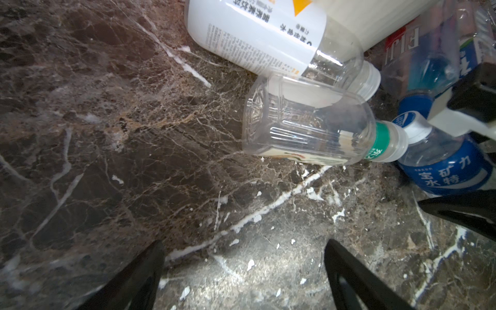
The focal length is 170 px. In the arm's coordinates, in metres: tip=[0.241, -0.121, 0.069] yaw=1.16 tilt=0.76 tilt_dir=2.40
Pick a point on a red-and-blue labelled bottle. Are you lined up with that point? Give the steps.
Red-and-blue labelled bottle: pixel (424, 53)
Where the gripper would land if it went straight down: (220, 230)
Error right in the image ≈ 0.220 m
Error up in the image ≈ 0.174 m
Image right, in the arm's axes = (cos(yaw), sin(yaw)) = (cos(1.16), sin(1.16)) = (0.399, 0.917)
Image up, in the arm's axes = (-sin(yaw), cos(yaw)) = (-0.917, 0.399)
Move = error right × image right + error up × image up = 0.220 × (0.399, 0.917) + 0.174 × (-0.917, 0.399) = (-0.072, 0.271) m
Goal = tip + move = (0.241, -0.121) + (-0.072, 0.271) = (0.169, 0.150) m
Length of the move = √((-0.072)² + 0.271²) = 0.280 m
Lined up (within 0.02 m)? 0.280 ≥ 0.02, so no
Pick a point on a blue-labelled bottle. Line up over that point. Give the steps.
Blue-labelled bottle: pixel (442, 166)
Where the gripper would land if it went straight down: (220, 230)
Error right in the image ≈ 0.226 m
Error up in the image ≈ 0.054 m
Image right, in the arm's axes = (cos(yaw), sin(yaw)) = (cos(1.16), sin(1.16)) = (0.399, 0.917)
Image up, in the arm's axes = (-sin(yaw), cos(yaw)) = (-0.917, 0.399)
Move = error right × image right + error up × image up = 0.226 × (0.399, 0.917) + 0.054 × (-0.917, 0.399) = (0.041, 0.229) m
Goal = tip + move = (0.241, -0.121) + (0.041, 0.229) = (0.282, 0.108) m
Length of the move = √(0.041² + 0.229²) = 0.233 m
Lined up before the move (within 0.02 m)? 0.233 ≥ 0.02, so no
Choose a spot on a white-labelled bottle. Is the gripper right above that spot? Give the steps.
White-labelled bottle: pixel (255, 35)
Where the gripper would land if it went straight down: (220, 230)
Error right in the image ≈ 0.011 m
Error up in the image ≈ 0.136 m
Image right, in the arm's axes = (cos(yaw), sin(yaw)) = (cos(1.16), sin(1.16)) = (0.399, 0.917)
Image up, in the arm's axes = (-sin(yaw), cos(yaw)) = (-0.917, 0.399)
Move = error right × image right + error up × image up = 0.011 × (0.399, 0.917) + 0.136 × (-0.917, 0.399) = (-0.120, 0.064) m
Goal = tip + move = (0.241, -0.121) + (-0.120, 0.064) = (0.121, -0.057) m
Length of the move = √((-0.120)² + 0.064²) = 0.136 m
Lined up (within 0.02 m)? 0.136 ≥ 0.02, so no
